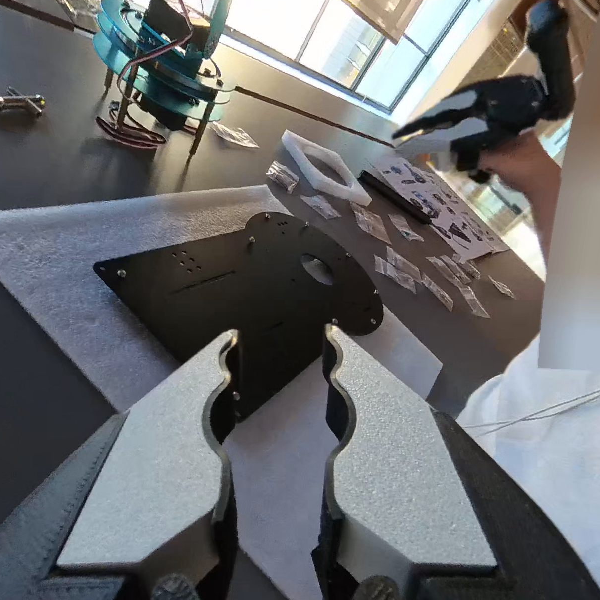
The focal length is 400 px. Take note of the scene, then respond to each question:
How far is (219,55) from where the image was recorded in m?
0.765

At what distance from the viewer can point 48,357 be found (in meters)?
0.196

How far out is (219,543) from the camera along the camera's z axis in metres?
0.066

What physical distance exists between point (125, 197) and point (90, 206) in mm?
41

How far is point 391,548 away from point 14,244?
0.258 metres

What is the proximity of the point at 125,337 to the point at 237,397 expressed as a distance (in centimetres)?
7.4

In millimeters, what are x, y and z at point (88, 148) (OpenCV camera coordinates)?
(-174, -117, 346)

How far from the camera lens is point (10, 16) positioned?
42.5cm

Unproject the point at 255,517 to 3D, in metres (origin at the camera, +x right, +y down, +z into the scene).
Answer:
(-0.024, 0.114, 0.190)

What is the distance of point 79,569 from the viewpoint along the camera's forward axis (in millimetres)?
55

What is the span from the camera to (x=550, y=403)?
0.265 metres

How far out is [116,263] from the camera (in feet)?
0.838

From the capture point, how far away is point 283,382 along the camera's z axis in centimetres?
26.2

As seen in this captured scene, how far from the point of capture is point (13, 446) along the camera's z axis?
0.158m

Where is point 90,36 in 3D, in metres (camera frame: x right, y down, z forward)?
(-0.243, -0.290, 0.509)

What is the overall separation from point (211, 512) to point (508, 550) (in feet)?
0.163
